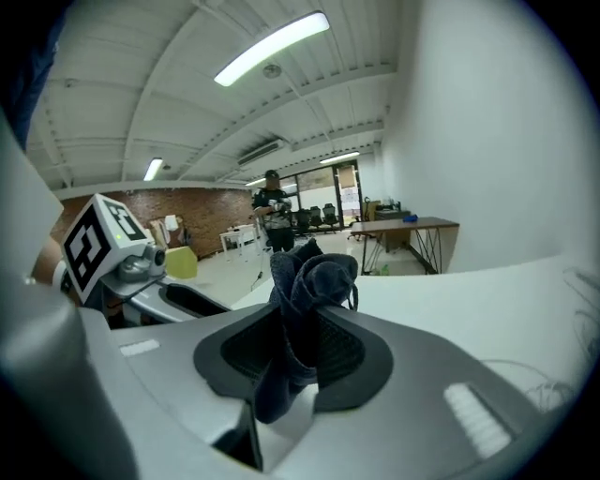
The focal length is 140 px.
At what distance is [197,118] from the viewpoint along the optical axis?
1713 mm

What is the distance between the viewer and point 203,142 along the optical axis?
98.76 inches

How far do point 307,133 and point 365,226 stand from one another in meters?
2.984

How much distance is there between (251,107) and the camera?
6.067 ft

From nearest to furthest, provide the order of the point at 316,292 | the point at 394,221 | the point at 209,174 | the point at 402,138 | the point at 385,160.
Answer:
the point at 316,292, the point at 394,221, the point at 402,138, the point at 385,160, the point at 209,174

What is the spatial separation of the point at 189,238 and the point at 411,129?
5641 mm

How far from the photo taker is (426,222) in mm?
1096

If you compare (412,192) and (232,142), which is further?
(232,142)

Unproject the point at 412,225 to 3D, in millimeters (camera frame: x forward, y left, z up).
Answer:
(1105, -1070, 95)

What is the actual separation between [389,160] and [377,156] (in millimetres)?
1109

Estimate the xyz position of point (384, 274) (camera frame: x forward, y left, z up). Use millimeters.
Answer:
(1460, -1008, -444)

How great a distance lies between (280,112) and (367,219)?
124.74 inches

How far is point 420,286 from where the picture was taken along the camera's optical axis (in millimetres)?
286

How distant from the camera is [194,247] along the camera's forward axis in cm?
392.5

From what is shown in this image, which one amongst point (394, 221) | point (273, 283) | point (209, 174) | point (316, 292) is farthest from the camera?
point (209, 174)

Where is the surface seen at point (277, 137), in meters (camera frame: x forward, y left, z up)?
(3.071, 0.494, 2.413)

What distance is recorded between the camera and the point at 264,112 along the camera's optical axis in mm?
1892

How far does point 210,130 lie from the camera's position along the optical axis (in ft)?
7.116

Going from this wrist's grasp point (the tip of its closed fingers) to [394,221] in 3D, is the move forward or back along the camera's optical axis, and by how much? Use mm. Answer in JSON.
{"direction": "forward", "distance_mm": 1325}

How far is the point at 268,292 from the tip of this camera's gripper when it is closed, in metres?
0.337

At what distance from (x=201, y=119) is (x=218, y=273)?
2999mm

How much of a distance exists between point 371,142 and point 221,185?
5.327 m

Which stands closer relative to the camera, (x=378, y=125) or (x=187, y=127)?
(x=187, y=127)

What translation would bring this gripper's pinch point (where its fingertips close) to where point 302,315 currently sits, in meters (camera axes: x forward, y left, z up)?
(-0.018, -0.010, -0.001)

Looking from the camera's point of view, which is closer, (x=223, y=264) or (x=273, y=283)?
(x=273, y=283)

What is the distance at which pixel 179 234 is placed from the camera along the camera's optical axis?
11.349 feet

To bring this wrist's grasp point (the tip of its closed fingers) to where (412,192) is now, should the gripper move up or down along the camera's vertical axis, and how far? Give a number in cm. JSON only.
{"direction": "up", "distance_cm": 74.1}
